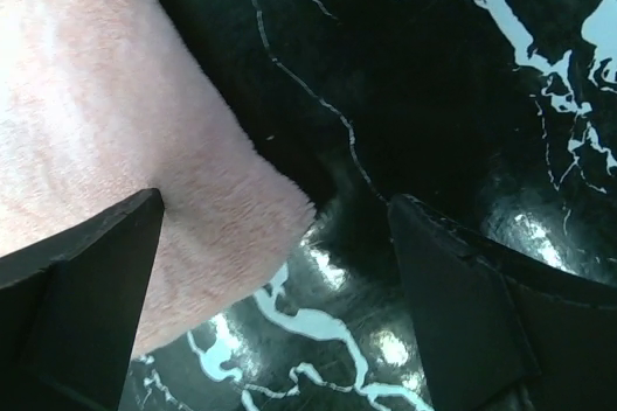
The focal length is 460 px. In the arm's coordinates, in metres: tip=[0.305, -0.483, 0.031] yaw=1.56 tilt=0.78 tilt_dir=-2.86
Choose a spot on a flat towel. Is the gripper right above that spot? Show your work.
Flat towel: pixel (47, 72)
Spot straight below the gripper: (276, 205)
Error right in the image ≈ -0.081 m
Error up in the image ≈ 0.042 m
Image right, in the arm's axes = (cos(yaw), sin(yaw)) = (cos(1.56), sin(1.56)) = (0.011, 1.000)
Image up, in the arm's axes = (-sin(yaw), cos(yaw)) = (-1.000, 0.011)
Move = error right × image right + error up × image up = -0.081 × (0.011, 1.000) + 0.042 × (-1.000, 0.011) = (-0.043, -0.081) m
Target = tip + move = (0.305, -0.483) + (-0.043, -0.081) = (0.262, -0.564) m
Distance to move = √((-0.043)² + (-0.081)²) = 0.092 m
Lined up (within 0.02 m)? 0.092 ≥ 0.02, so no
